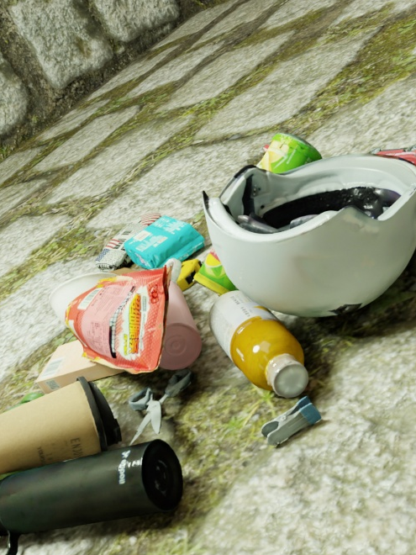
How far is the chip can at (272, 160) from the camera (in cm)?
97.6
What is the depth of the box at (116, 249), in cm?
135.4
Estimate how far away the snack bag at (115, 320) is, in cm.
94.2
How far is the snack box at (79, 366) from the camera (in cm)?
106.6
